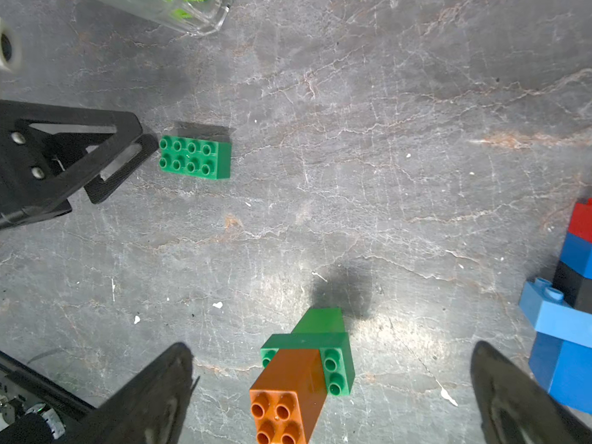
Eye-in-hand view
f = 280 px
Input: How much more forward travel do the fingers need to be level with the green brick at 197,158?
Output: Ignoring sideways offset, the green brick at 197,158 is ahead of the fingertips along the gripper's axis by 7.1 inches.
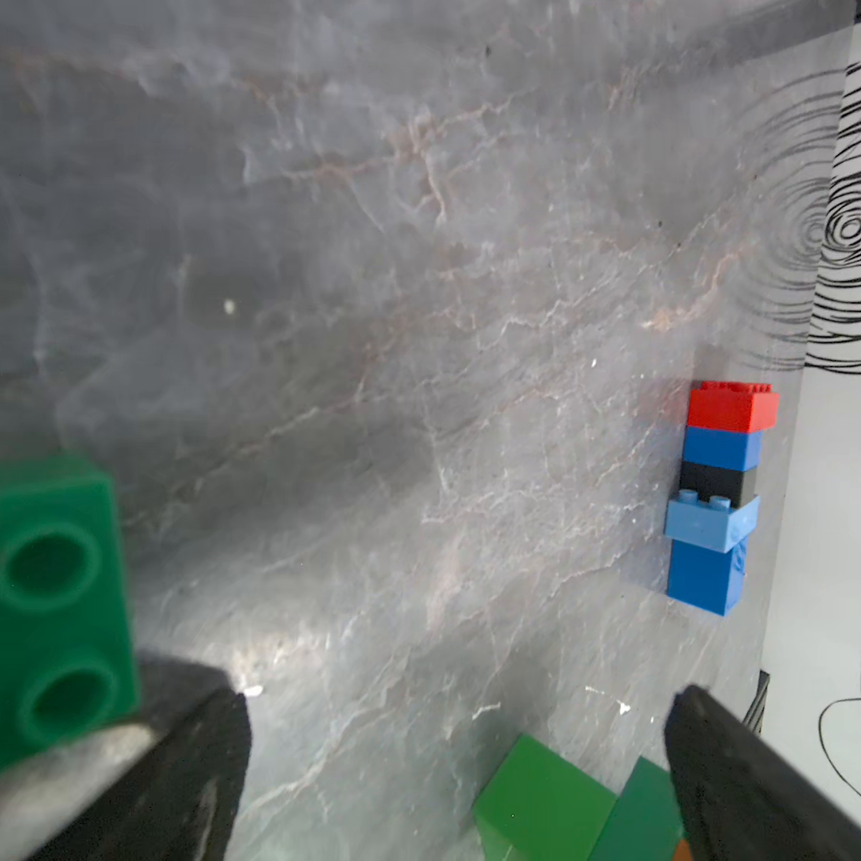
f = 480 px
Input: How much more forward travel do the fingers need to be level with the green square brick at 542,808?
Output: Ignoring sideways offset, the green square brick at 542,808 is ahead of the fingertips along the gripper's axis by 1.1 inches.
